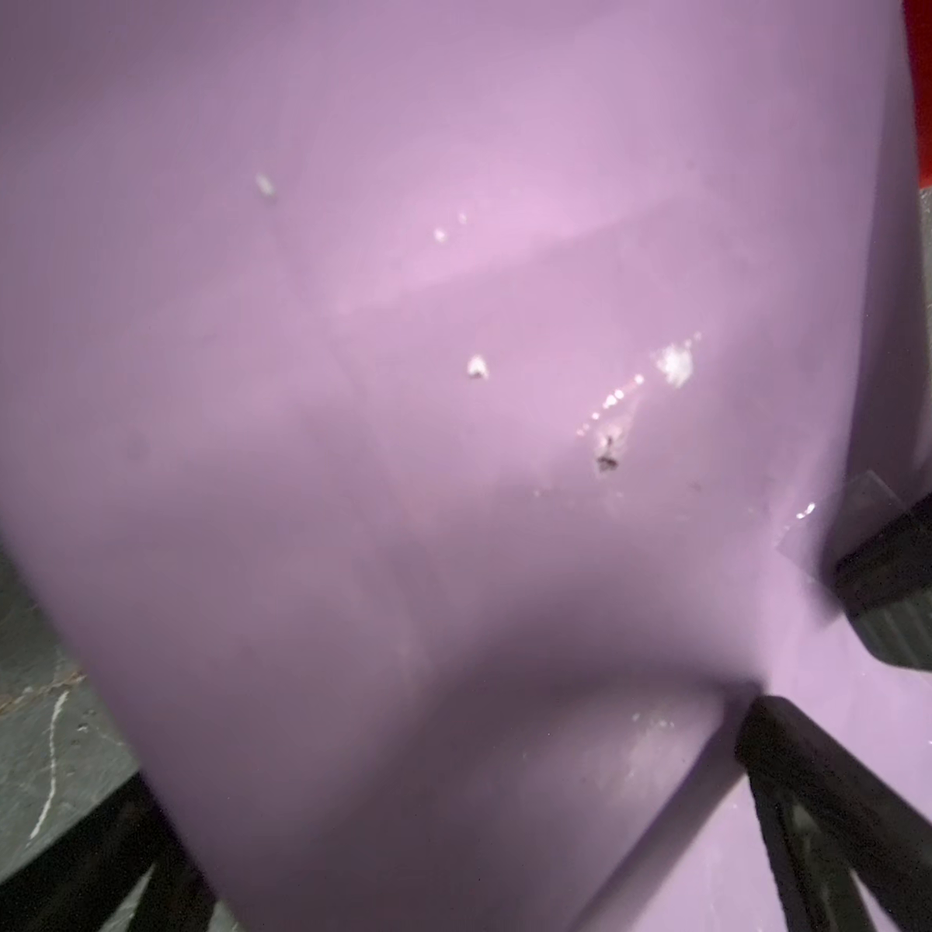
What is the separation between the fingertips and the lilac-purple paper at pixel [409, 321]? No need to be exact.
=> Distance is 0.08 meters.
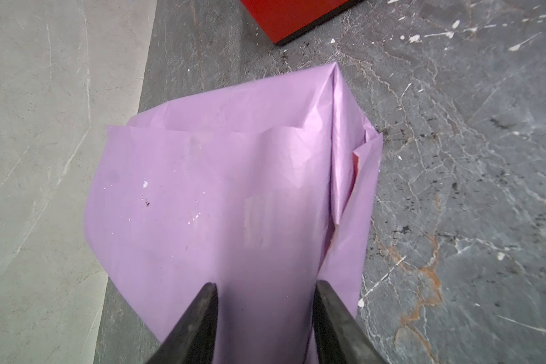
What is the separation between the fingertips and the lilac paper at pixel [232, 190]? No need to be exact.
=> Distance is 0.05 meters.
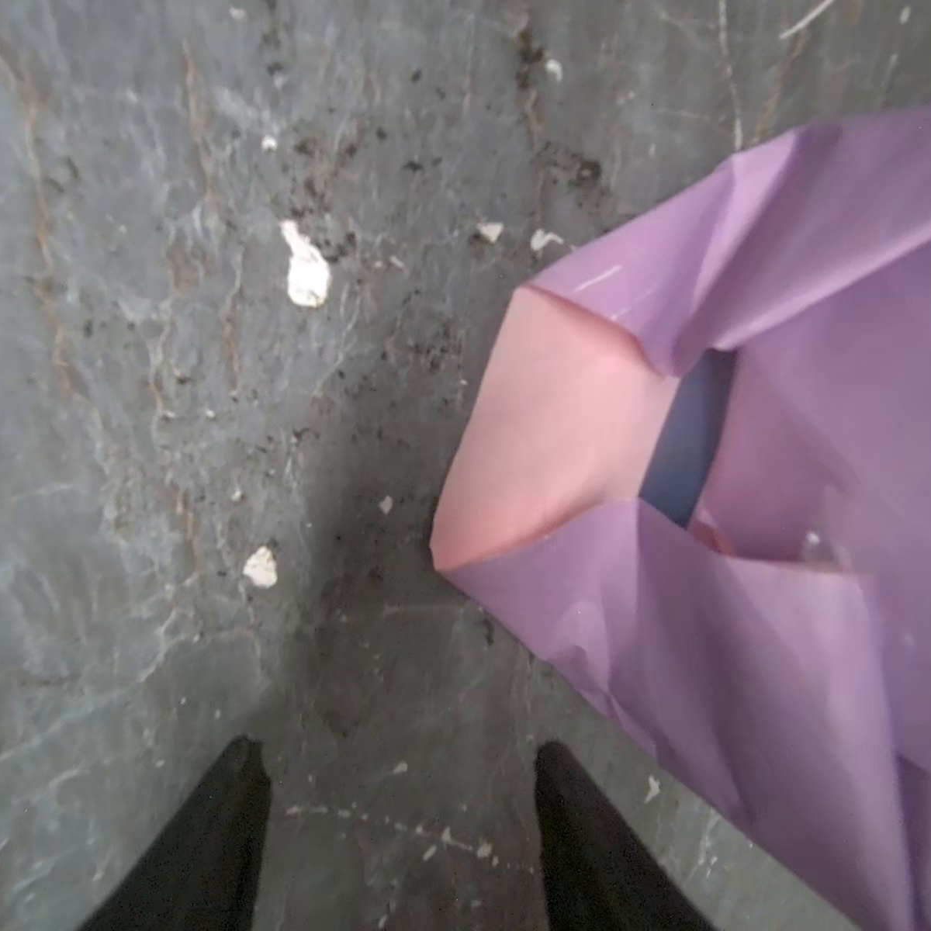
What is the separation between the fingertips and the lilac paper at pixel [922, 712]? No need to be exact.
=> Distance is 0.08 meters.
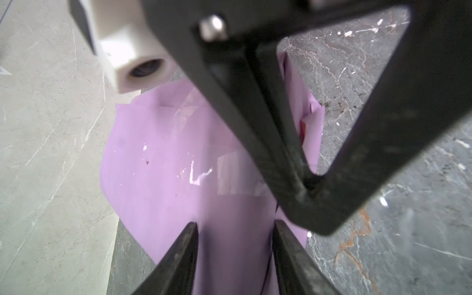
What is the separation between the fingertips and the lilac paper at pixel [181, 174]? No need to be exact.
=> Distance is 0.05 meters.
